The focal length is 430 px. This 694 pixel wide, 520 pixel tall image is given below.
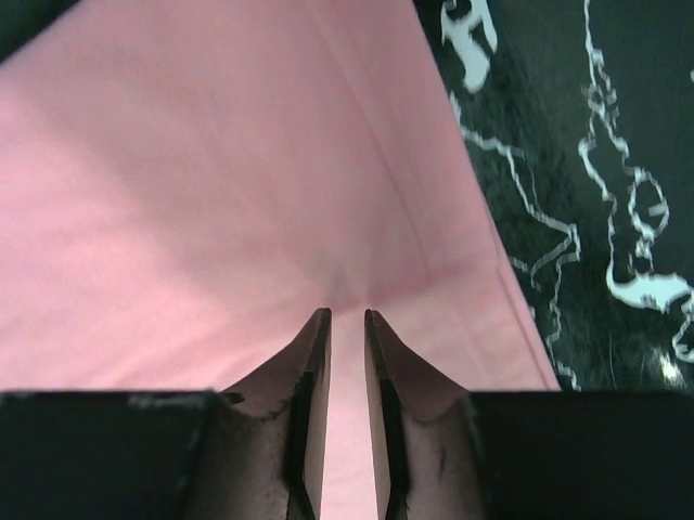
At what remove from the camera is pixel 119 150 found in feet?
0.42

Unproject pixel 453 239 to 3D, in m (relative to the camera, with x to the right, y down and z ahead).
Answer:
(0.034, -0.008, 0.143)

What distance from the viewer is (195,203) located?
0.14 metres

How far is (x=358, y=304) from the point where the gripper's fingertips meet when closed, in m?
0.01

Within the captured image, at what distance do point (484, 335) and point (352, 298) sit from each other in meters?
0.06

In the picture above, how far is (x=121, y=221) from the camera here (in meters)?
0.14

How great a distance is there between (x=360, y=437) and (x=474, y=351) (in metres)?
0.07

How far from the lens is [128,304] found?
157 millimetres

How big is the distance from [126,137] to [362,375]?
0.12 meters

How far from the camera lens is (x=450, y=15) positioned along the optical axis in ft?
0.36

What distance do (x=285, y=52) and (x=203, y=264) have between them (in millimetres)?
75

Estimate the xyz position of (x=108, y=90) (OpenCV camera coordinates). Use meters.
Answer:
(-0.069, -0.049, 0.119)

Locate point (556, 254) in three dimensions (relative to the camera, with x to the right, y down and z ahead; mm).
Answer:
(72, -4, 149)

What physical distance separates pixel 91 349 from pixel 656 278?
21.9cm

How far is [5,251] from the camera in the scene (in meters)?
0.15

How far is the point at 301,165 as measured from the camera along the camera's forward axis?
0.13 m

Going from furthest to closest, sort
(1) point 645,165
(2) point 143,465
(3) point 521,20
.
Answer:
(1) point 645,165 > (3) point 521,20 > (2) point 143,465

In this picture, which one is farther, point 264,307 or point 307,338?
point 264,307

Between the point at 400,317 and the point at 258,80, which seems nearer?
the point at 258,80

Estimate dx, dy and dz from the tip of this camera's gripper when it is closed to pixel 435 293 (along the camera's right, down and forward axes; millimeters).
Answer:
(32, -9, 6)

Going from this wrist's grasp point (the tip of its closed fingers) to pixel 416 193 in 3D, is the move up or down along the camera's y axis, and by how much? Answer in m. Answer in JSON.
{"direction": "up", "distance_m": 0.042}

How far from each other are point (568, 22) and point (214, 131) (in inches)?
4.05

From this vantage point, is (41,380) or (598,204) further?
(41,380)

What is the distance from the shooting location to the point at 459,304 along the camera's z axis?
0.16 m

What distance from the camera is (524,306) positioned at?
0.16 metres

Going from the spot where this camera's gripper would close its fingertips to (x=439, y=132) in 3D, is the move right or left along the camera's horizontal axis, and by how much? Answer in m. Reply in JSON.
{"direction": "right", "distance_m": 0.028}

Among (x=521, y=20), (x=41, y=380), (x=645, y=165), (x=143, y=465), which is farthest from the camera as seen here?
(x=41, y=380)
